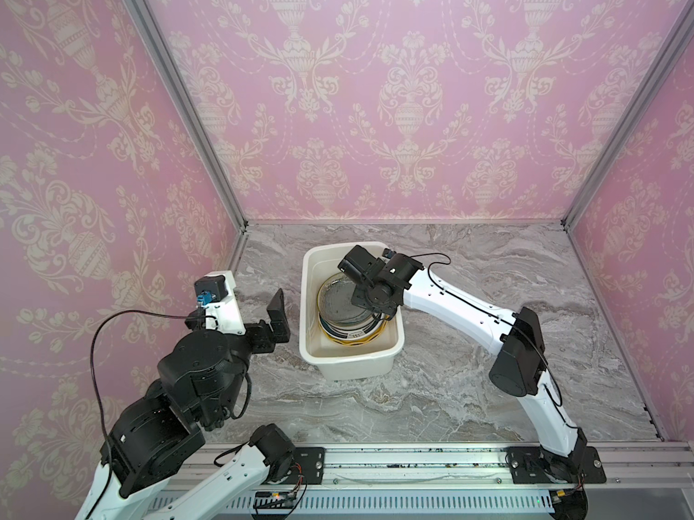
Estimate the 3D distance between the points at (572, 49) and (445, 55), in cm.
30.5
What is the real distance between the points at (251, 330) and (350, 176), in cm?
73.2
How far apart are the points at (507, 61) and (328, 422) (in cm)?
98.6
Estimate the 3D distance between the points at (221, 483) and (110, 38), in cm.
88.7
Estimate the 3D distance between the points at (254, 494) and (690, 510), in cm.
91.0
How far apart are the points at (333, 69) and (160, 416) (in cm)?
81.8
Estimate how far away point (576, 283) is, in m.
1.075
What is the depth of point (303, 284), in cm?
85.3
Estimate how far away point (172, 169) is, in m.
0.913
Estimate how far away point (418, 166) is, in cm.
109.9
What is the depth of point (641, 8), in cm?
76.0
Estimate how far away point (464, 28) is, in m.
0.794
